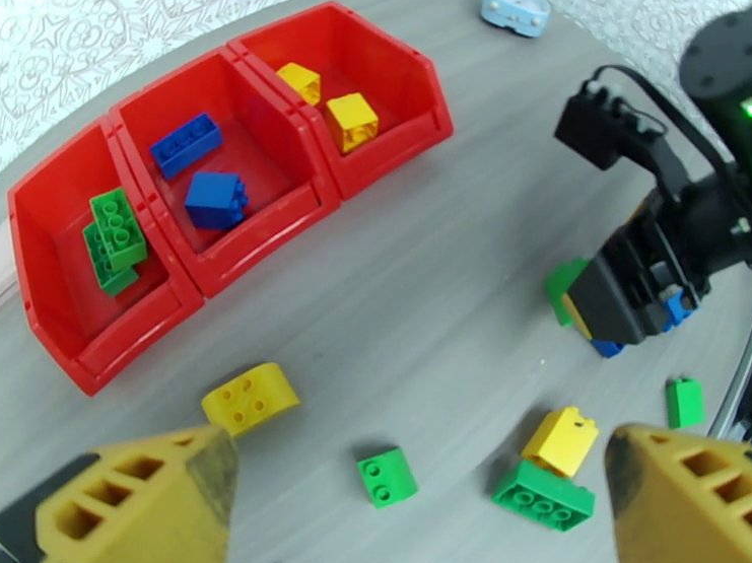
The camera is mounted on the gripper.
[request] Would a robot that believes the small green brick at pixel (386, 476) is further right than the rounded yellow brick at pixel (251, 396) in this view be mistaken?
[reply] No.
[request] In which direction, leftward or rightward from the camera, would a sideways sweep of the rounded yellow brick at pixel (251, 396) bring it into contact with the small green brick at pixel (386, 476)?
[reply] Rightward.
